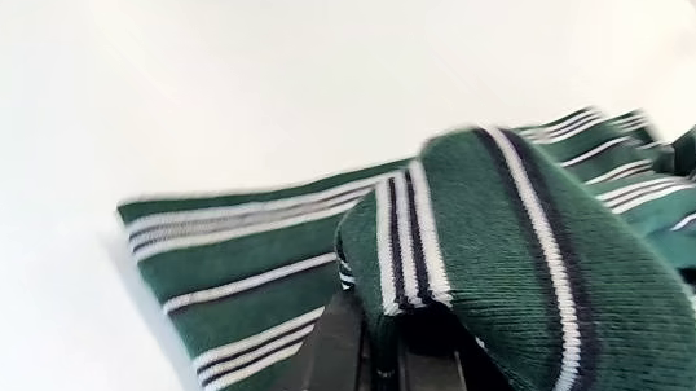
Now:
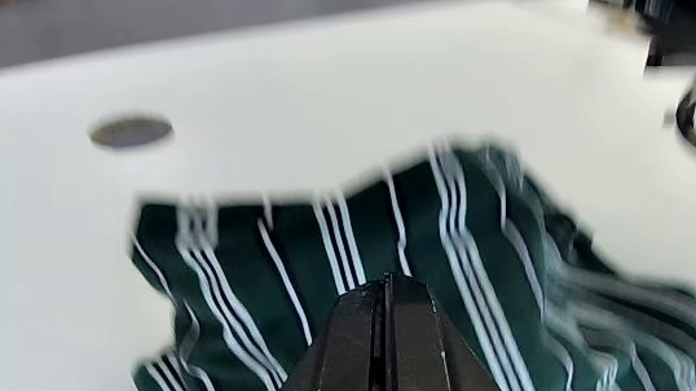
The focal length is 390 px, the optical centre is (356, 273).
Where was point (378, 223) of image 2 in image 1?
moved
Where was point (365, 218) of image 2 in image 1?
moved
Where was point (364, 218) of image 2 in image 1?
moved
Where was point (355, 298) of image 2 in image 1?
on the gripper
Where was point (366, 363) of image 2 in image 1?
on the gripper
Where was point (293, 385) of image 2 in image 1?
on the gripper
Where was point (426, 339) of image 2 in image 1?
on the gripper
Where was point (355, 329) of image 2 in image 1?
on the gripper
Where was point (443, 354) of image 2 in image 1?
on the gripper
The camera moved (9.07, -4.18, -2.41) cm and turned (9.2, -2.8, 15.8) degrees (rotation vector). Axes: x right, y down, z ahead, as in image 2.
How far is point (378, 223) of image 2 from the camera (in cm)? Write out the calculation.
Match in image 1: it moved, so can't triangulate
Depth ≈ 12.6 cm
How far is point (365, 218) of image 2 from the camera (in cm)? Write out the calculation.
Match in image 1: it moved, so can't triangulate
Depth ≈ 12.5 cm
